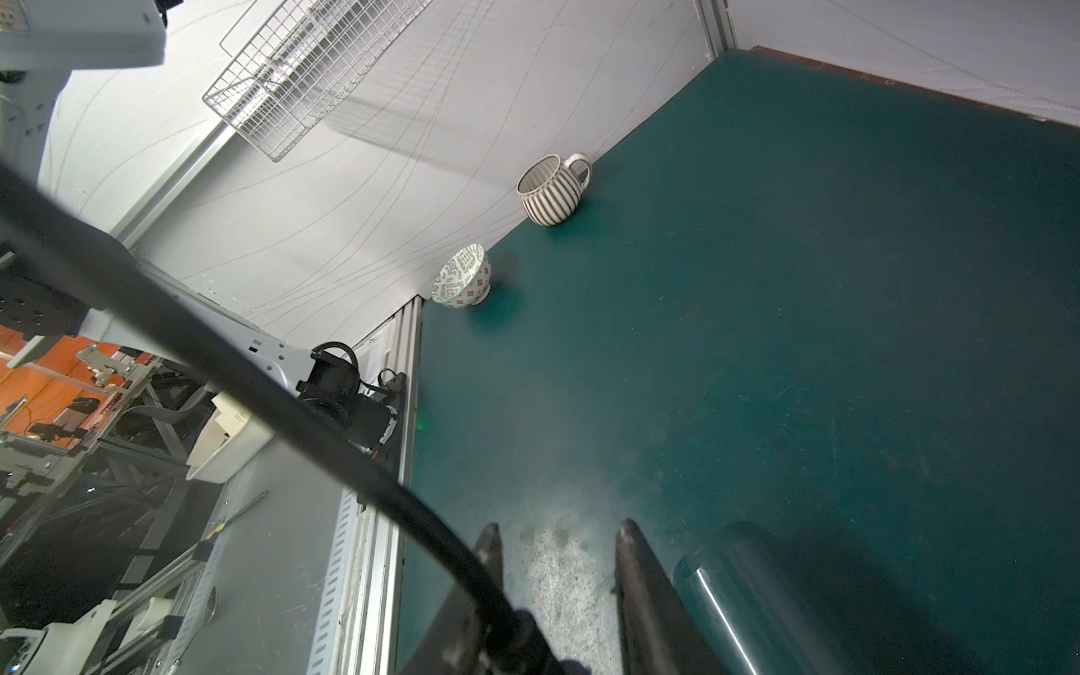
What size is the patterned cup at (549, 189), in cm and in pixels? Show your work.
Real size ≈ 12.5 cm
Endpoints: (530, 217), (576, 153)
Size in pixels = √((576 − 530)² + (217 − 153)²) = 79 px
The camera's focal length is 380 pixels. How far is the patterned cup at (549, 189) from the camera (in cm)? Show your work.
Distance from the camera = focal length × real size ÷ size in pixels = 380 × 12.5 ÷ 79 = 60.1 cm
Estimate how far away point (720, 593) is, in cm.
21.0
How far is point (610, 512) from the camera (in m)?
0.340
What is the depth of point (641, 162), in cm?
64.2
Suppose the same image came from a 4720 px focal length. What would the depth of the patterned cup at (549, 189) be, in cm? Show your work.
Distance from the camera = focal length × real size ÷ size in pixels = 4720 × 12.5 ÷ 79 = 746.8 cm
